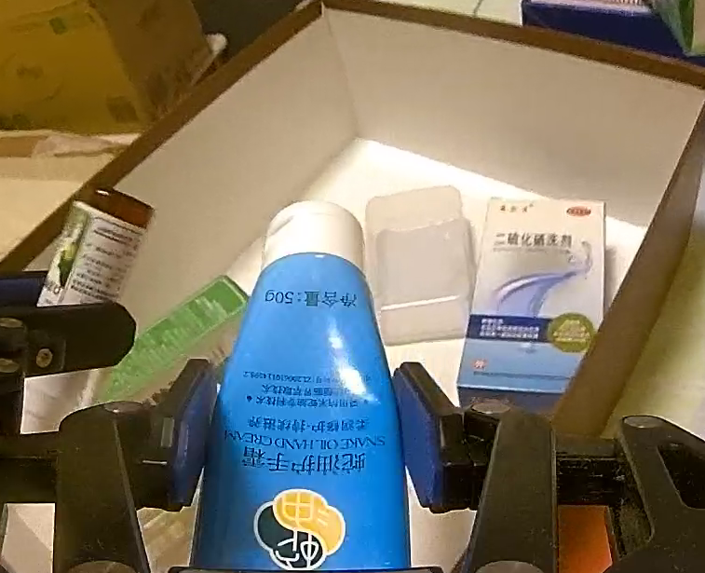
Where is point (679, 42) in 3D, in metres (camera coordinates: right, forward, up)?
(0.186, 0.342, 0.131)

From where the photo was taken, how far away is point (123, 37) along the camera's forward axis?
1045 mm

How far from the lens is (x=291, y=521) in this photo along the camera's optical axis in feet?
0.370

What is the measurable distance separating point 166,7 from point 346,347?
117.1 cm

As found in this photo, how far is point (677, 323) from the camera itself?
0.345 m

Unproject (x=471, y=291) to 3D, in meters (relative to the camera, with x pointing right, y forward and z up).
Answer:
(0.066, 0.381, -0.003)

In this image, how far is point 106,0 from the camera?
0.989m

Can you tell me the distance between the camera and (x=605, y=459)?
0.088m

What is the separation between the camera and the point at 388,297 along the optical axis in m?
0.390

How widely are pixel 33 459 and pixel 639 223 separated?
373 mm

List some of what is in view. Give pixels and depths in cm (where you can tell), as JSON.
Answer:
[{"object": "blue-white medicine carton", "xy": [534, 300], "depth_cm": 32.6}, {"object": "green flat pack", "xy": [179, 336], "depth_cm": 33.3}, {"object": "blue hand cream tube", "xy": [308, 404], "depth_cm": 12.8}, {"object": "clear plastic case", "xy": [413, 260]}]

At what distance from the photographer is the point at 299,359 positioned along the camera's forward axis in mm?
136

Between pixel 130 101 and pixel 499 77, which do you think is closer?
pixel 499 77

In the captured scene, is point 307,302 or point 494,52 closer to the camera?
point 307,302

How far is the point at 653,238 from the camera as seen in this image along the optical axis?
0.804 ft

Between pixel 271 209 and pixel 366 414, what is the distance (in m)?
0.332

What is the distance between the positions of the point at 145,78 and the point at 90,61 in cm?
10.3

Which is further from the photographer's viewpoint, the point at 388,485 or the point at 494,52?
the point at 494,52
